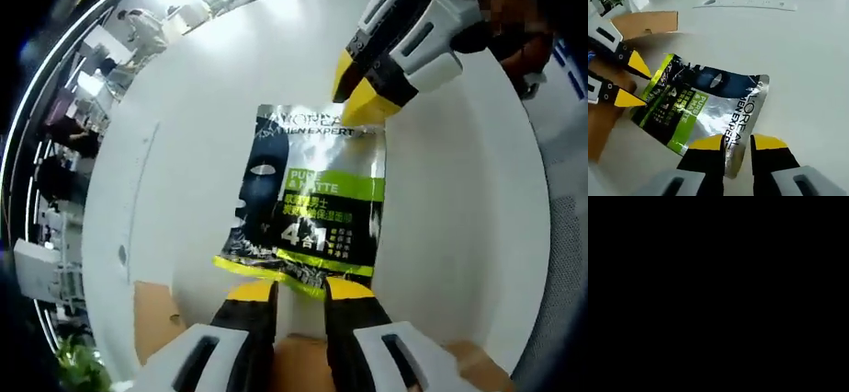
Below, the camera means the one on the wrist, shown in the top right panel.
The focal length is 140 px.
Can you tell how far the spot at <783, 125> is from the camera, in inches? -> 5.3 in
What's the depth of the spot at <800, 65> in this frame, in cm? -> 16.8 cm
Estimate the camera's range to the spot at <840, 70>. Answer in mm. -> 145 mm
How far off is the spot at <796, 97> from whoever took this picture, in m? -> 0.146 m
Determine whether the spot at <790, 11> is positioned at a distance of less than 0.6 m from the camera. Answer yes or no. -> yes
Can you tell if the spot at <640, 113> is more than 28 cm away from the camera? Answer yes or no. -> no
